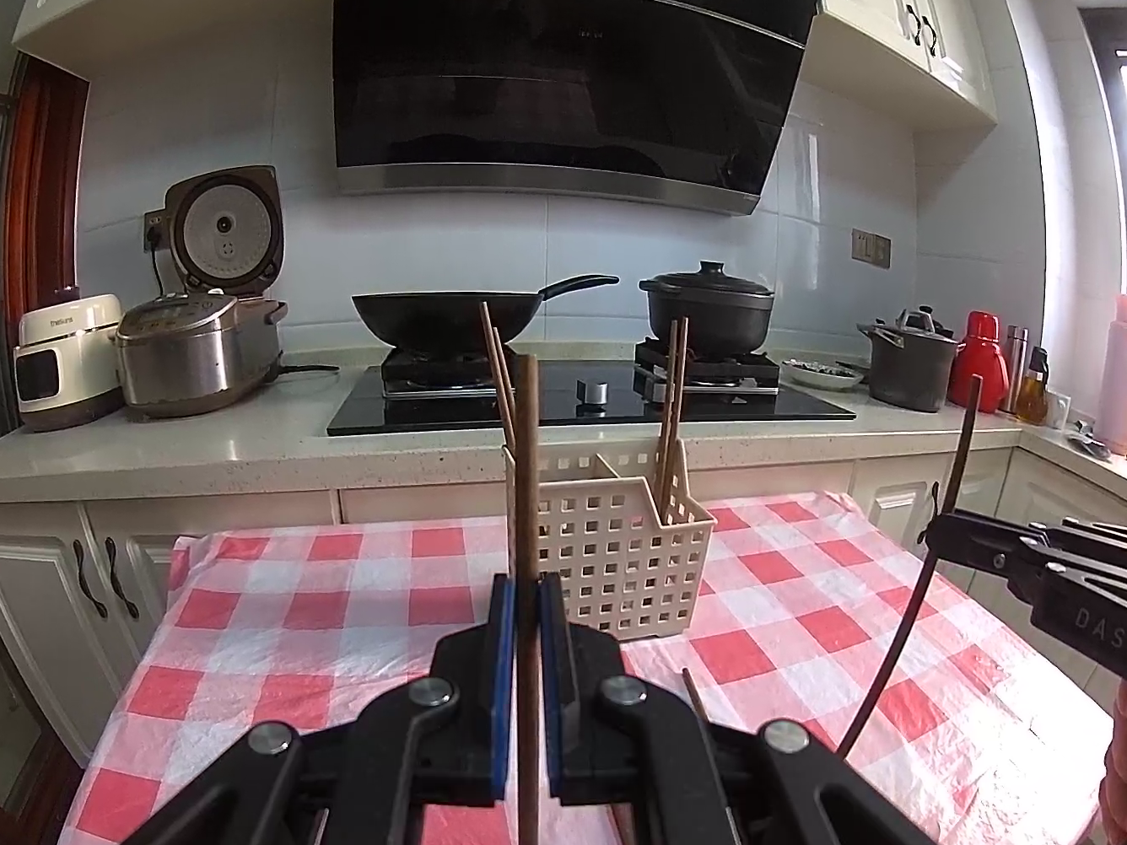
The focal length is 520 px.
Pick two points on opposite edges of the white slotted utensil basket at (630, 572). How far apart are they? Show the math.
Actual span ≈ 16.2 cm
Opposite edges: (626, 442), (626, 640)
Span in pixels = 640 − 442 = 198 px
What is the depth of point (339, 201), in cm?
95.8
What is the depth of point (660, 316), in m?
0.868
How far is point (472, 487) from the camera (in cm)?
59.3
